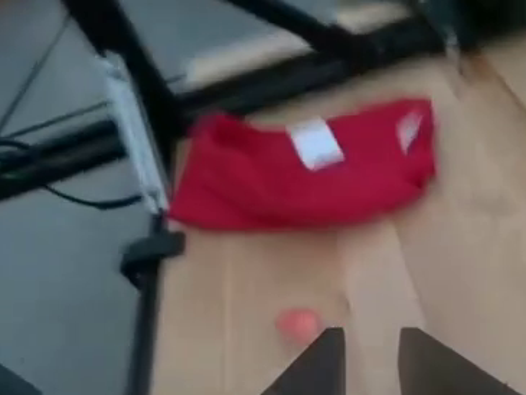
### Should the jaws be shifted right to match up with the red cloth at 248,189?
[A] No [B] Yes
[A] No

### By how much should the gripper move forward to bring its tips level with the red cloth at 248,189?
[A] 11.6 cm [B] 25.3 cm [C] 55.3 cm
[B] 25.3 cm

